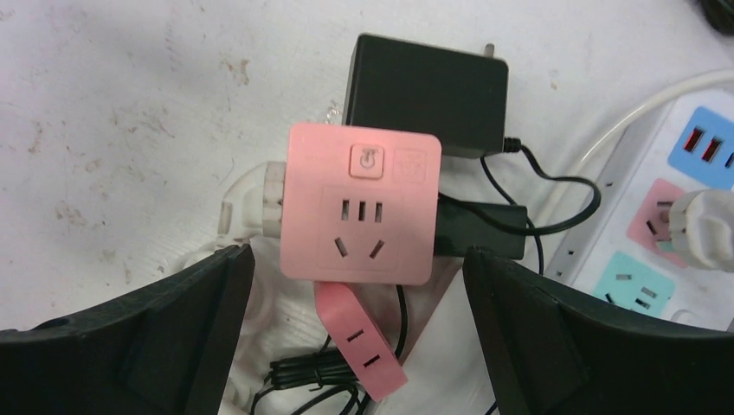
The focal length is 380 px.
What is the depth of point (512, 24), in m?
0.221
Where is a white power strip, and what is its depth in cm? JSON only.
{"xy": [610, 261], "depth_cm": 18.6}
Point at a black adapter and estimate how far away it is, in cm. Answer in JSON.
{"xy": [424, 88], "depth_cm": 16.3}
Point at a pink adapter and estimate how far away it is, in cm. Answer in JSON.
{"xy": [360, 192], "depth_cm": 14.2}
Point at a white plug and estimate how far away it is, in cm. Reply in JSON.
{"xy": [702, 212], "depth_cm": 15.6}
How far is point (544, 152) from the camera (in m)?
0.218
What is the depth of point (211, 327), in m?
0.111
